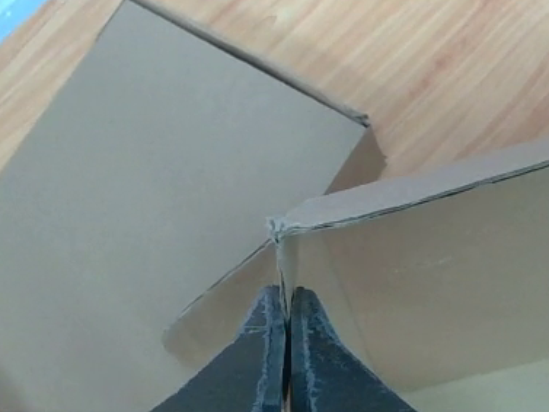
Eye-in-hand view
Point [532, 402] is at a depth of thirty-six centimetres.
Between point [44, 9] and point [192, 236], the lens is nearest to point [192, 236].
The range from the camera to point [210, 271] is thirty-five centimetres.
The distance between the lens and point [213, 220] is thirty-six centimetres.
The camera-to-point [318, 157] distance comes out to thirty-six centimetres.
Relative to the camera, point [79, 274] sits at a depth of thirty-seven centimetres.
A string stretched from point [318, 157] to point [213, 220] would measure seven centimetres.
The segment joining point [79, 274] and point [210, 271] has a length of eight centimetres.
